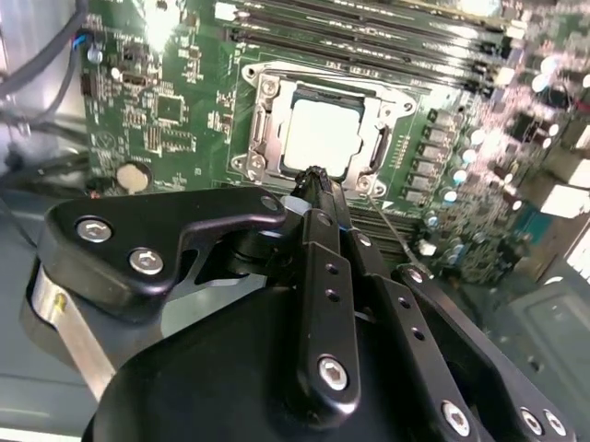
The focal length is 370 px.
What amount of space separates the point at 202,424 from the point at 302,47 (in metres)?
0.193

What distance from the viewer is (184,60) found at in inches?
8.16

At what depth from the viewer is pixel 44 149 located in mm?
253

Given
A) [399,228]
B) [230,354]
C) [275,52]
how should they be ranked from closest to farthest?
1. [230,354]
2. [275,52]
3. [399,228]

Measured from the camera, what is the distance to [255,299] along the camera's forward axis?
0.276 ft

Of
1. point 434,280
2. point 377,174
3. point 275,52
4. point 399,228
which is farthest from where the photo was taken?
point 434,280

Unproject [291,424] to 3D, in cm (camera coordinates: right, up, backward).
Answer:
(0.0, -3.5, -6.1)

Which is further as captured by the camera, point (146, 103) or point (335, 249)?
point (146, 103)

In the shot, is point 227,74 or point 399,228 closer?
point 227,74

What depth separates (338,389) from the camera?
63 millimetres

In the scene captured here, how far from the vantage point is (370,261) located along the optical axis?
0.116 m

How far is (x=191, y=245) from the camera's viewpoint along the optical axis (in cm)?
9.2

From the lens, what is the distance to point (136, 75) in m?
0.199

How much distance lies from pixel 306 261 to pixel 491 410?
56 mm

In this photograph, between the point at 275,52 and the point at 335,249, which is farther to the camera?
the point at 275,52

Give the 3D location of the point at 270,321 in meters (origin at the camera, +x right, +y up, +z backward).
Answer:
(-0.005, -0.023, -0.080)

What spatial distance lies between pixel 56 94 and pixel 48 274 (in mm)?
210

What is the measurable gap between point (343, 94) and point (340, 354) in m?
0.173

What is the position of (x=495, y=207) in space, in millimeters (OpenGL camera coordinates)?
(140, 7, -251)

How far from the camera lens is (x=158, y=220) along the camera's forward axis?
0.085m

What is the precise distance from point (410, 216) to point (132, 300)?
21.8 centimetres

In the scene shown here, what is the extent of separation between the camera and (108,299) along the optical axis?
0.228 feet

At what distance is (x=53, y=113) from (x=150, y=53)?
87 millimetres
